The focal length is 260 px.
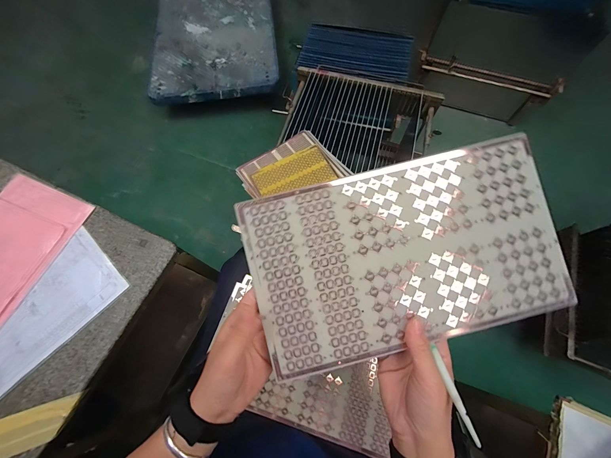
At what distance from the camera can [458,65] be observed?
109.6 cm

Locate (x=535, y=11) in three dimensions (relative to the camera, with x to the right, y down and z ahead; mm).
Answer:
(798, -757, 909)

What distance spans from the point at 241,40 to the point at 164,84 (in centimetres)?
42.8

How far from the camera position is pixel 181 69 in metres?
1.192

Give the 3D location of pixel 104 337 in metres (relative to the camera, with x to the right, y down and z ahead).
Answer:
(-0.344, 0.187, 0.448)

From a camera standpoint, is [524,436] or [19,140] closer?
[524,436]

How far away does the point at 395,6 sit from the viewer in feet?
5.406

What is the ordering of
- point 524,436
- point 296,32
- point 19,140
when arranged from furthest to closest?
point 296,32, point 19,140, point 524,436

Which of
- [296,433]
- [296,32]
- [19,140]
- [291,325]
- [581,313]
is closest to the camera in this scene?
[291,325]

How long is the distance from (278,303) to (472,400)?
0.730 meters

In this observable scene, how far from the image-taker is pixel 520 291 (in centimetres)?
26.8

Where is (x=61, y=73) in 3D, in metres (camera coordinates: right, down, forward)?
(-1.195, -0.761, 1.279)

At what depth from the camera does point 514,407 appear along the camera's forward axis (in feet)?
1.989

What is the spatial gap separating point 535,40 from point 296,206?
1.287 meters

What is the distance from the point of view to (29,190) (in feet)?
1.810

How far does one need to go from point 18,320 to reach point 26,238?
16.1 cm

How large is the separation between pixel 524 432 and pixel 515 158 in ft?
2.355

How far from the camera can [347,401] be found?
0.417 metres

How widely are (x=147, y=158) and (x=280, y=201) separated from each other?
1.289 metres

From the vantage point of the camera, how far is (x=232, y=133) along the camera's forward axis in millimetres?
1296

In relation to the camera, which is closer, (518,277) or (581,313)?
(518,277)

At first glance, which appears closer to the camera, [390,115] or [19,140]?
[390,115]

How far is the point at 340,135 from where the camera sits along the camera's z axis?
0.671 metres
